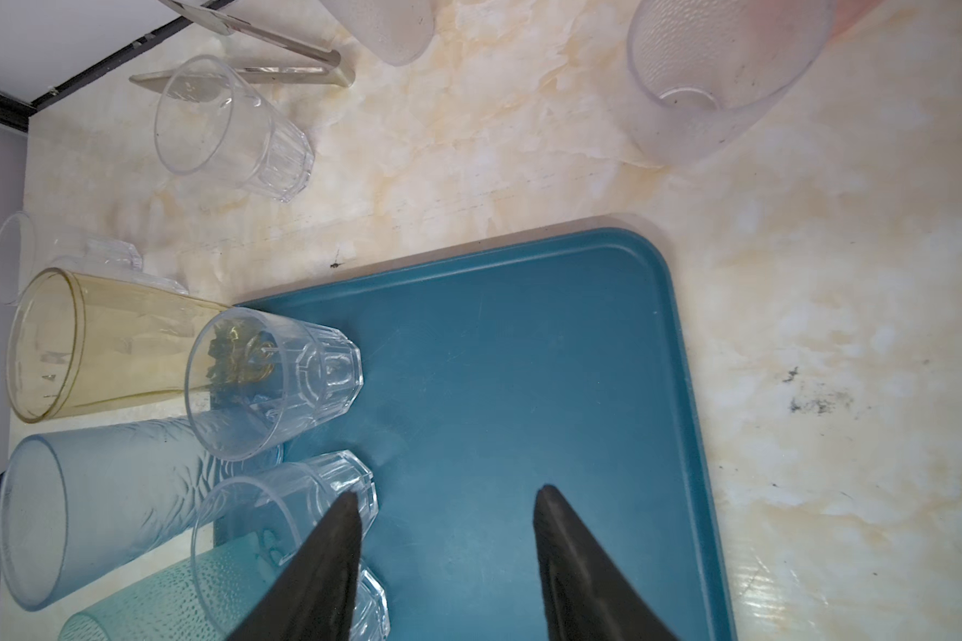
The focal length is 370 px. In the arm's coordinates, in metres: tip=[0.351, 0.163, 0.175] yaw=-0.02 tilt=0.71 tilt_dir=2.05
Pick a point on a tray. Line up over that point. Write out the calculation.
Tray: pixel (528, 386)
Spot straight below the gripper: (541, 423)
Offset right in the image: about -0.008 m
Offset up in the image: about 0.022 m
Image right, in the arm's axes = (cos(yaw), sin(yaw)) = (cos(-0.02), sin(-0.02)) = (1.000, -0.020)
Image up, in the arm's axes = (-sin(yaw), cos(yaw)) = (0.020, 1.000)
Move = offset right * image right + offset up * image up = -0.008 * (1.000, -0.020) + 0.022 * (0.020, 1.000) = (-0.008, 0.022) m
Target = tip + move = (0.351, 0.163) + (-0.008, 0.022) = (0.343, 0.185) m
Length of the move = sqrt((-0.008)^2 + 0.022^2) = 0.023 m
Lined up before the move (within 0.02 m)? 0.023 >= 0.02, so no
